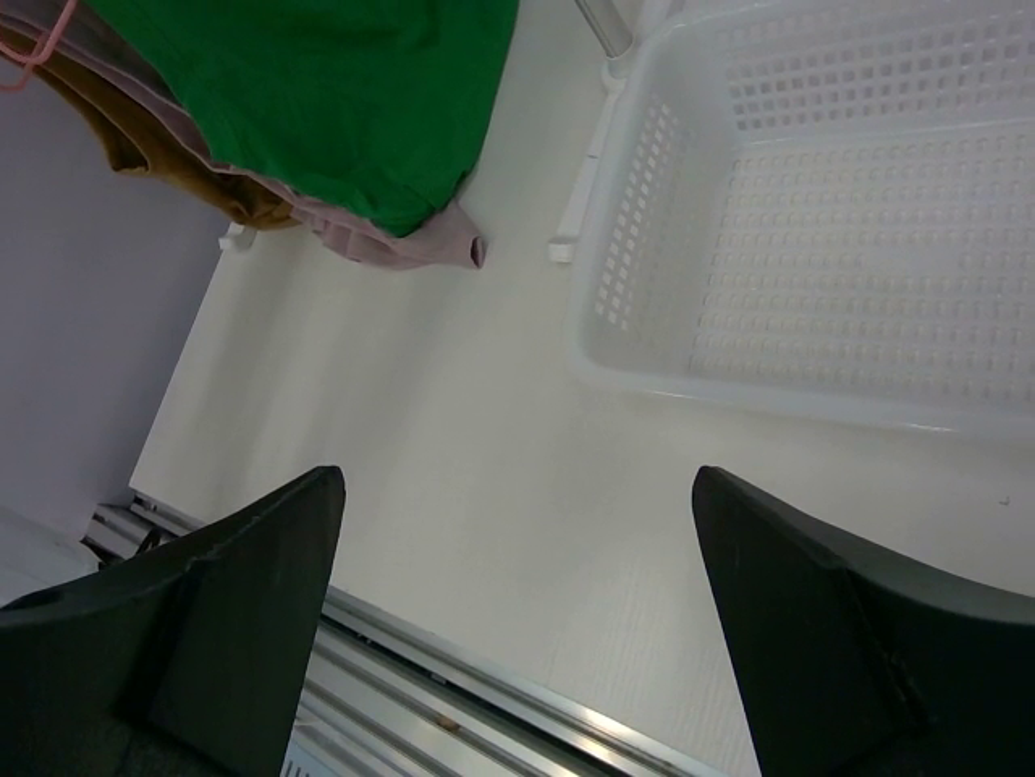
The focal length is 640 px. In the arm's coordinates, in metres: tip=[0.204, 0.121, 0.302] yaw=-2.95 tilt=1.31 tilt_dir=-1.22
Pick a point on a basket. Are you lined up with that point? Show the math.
Basket: pixel (806, 243)
Where the gripper would land if lowered straight down: (770, 585)
Error right in the image ≈ 0.059 m
Error up in the image ≈ 0.221 m
Image right, in the arm's axes = (cos(yaw), sin(yaw)) = (cos(-2.95), sin(-2.95)) = (-0.982, -0.190)
Image up, in the arm's axes = (-sin(yaw), cos(yaw)) = (0.190, -0.982)
Move = error right × image right + error up × image up = 0.059 × (-0.982, -0.190) + 0.221 × (0.190, -0.982) = (-0.016, -0.228) m
Target = tip + move = (0.204, 0.121) + (-0.016, -0.228) = (0.188, -0.107) m
Length of the move = √((-0.016)² + (-0.228)²) = 0.229 m
Lined up (within 0.02 m)? 0.229 ≥ 0.02, so no
